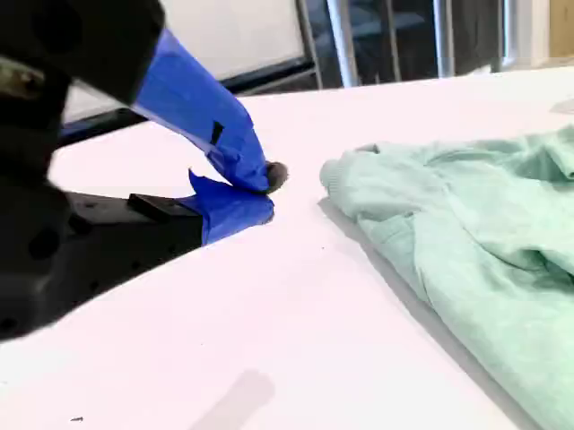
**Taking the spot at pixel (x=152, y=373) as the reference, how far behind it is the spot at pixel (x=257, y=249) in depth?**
0.065m

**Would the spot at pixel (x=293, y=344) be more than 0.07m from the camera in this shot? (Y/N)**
Y

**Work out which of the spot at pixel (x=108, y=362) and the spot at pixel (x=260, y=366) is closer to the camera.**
The spot at pixel (x=260, y=366)

